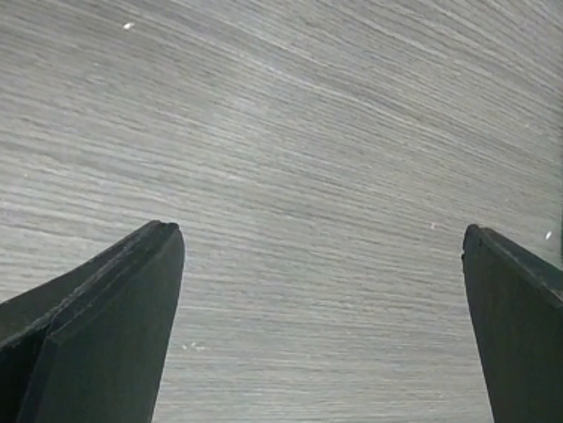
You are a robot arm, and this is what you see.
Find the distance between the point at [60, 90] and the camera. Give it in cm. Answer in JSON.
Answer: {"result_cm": 21.9}
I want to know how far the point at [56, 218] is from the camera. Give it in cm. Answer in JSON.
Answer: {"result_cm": 23.9}
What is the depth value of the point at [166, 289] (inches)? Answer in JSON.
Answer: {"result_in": 5.4}
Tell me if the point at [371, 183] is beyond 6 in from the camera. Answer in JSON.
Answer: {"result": true}
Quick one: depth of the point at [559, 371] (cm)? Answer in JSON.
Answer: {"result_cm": 8.6}
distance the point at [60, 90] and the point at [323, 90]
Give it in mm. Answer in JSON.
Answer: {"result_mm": 112}
